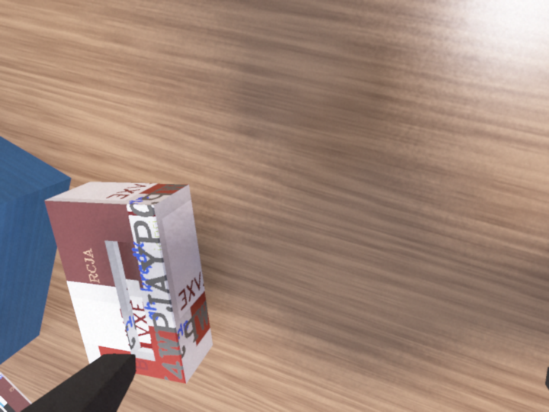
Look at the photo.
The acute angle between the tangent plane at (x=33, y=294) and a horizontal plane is 90°.
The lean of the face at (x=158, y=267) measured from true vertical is 90°.
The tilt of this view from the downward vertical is 27°.
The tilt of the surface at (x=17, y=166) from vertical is 0°.
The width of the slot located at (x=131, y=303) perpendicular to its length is 1.1 centimeters.
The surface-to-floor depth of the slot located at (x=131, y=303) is 0.6 centimeters.
